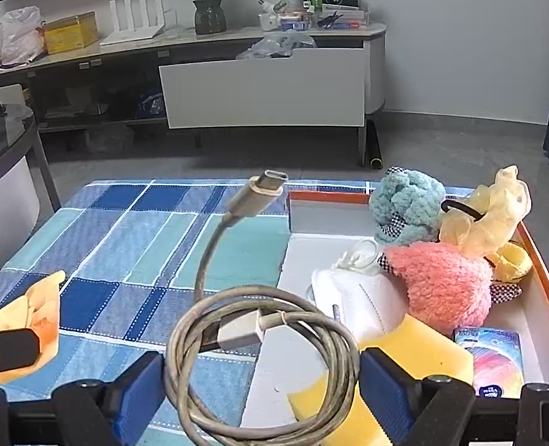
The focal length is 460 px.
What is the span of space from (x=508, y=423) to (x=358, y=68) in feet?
3.783

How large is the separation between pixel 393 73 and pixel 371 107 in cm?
35.3

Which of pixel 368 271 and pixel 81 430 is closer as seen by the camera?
pixel 81 430

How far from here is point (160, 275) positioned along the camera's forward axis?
402mm

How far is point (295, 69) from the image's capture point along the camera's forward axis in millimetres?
1160

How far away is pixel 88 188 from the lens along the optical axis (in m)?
0.573

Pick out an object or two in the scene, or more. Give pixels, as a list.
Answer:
- coiled grey cable (257, 373)

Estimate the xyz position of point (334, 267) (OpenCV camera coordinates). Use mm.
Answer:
(44, 33, 335)

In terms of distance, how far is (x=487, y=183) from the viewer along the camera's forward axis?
127.7 cm

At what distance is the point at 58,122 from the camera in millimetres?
1438

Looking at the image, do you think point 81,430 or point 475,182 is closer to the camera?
point 81,430

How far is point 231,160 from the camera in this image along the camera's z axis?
1.467m

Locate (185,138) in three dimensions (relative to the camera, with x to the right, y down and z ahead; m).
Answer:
(-0.323, -0.308, 1.627)

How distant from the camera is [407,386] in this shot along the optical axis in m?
0.098

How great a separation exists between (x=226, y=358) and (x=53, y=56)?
146.1 cm

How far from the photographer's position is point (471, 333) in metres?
0.287

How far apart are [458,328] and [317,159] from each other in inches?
46.45
